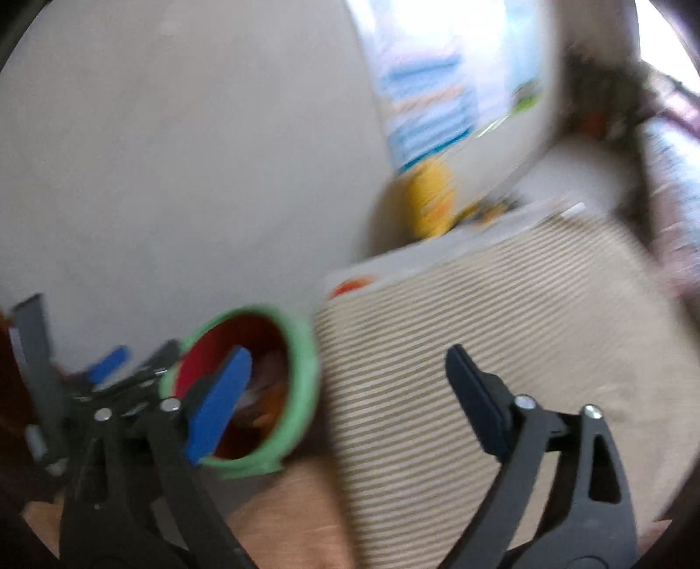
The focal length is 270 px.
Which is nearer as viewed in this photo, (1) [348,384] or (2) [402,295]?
(1) [348,384]

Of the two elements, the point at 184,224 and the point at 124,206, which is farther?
the point at 184,224

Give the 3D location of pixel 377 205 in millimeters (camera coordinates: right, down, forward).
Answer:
(79, -183, 699)

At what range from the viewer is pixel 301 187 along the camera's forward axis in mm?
549

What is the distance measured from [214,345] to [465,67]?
3.317ft

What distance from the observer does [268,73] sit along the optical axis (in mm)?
377

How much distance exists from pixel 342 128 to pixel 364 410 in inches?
21.12

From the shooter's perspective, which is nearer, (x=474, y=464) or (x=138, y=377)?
(x=138, y=377)

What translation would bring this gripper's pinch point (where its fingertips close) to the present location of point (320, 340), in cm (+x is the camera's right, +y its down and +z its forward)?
(-3.9, 5.2, 22.4)

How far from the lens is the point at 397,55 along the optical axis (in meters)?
0.487

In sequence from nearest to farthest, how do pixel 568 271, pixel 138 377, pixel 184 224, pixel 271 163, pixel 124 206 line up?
1. pixel 138 377
2. pixel 568 271
3. pixel 124 206
4. pixel 184 224
5. pixel 271 163

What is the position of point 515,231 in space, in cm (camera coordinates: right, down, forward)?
(27.2, -6.9, 37.3)

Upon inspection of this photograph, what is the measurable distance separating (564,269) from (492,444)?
35.9cm

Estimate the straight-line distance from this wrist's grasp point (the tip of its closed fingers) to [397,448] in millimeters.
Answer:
177

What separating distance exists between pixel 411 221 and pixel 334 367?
1.997ft

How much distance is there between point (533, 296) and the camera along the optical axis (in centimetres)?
29.2

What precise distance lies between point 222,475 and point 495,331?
372 mm

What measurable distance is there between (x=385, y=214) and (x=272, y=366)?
0.502m

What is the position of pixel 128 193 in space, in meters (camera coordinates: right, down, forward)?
(-0.382, -0.142, 0.337)

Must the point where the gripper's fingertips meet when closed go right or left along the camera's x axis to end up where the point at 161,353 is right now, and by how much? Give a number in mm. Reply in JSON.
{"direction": "left", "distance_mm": 139}

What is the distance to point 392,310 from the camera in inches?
13.65

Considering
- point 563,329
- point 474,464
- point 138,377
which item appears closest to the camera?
point 138,377

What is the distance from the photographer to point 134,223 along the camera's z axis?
0.367 m

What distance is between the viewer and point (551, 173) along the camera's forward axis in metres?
1.144

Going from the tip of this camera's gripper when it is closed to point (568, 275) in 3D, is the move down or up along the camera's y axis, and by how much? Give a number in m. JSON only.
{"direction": "up", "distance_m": 0.035}

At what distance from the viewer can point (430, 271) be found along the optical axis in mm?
373

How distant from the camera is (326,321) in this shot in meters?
0.364
